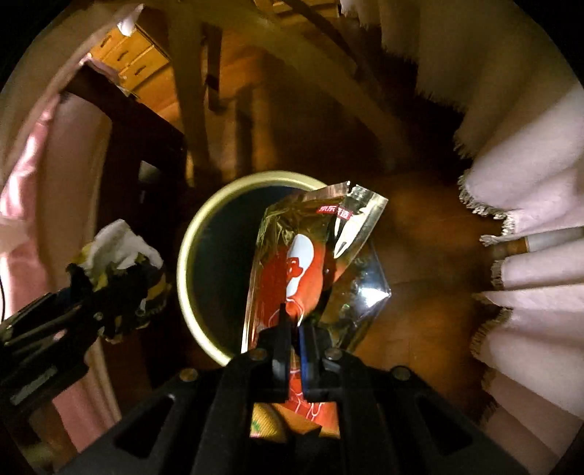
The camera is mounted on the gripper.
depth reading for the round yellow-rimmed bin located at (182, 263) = 264 mm
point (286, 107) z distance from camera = 534 mm
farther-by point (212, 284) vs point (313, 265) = 200 mm
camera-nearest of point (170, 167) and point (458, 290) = Point (458, 290)
